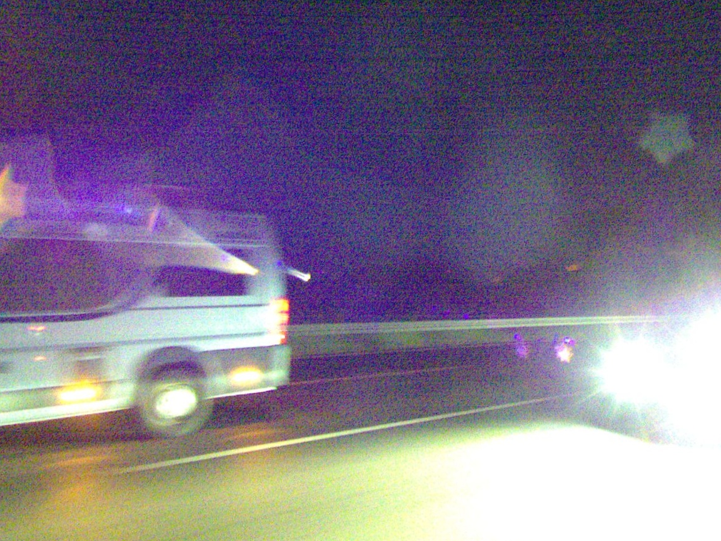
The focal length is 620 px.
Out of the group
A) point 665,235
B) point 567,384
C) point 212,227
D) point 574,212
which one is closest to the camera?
point 212,227

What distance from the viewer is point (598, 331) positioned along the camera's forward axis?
84.7ft

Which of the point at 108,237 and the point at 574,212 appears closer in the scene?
the point at 108,237

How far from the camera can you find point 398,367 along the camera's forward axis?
43.8 feet

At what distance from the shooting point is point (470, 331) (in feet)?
70.9

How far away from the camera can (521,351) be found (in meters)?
17.0

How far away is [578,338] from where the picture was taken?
22.4 metres

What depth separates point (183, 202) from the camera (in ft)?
25.5

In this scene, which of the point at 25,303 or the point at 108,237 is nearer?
the point at 25,303

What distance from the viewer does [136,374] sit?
6531 mm

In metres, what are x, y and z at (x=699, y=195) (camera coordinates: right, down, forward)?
(26.40, -5.61, 47.12)

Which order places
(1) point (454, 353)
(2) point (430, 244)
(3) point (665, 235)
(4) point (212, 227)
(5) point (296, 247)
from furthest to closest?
(3) point (665, 235)
(2) point (430, 244)
(1) point (454, 353)
(5) point (296, 247)
(4) point (212, 227)

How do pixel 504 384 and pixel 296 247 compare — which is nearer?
pixel 296 247

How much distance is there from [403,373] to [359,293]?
39.4 ft

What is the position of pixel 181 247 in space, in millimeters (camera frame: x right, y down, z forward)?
(-1939, -235, 6896)

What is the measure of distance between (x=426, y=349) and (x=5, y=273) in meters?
13.2

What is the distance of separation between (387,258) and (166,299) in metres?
18.5

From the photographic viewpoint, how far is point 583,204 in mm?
34603

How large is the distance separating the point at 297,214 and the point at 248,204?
0.63 m

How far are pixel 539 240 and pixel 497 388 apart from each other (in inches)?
1084

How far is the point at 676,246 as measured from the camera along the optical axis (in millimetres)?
41058

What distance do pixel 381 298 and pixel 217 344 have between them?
16841 mm

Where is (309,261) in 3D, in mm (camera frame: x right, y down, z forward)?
(-634, -105, 7870)
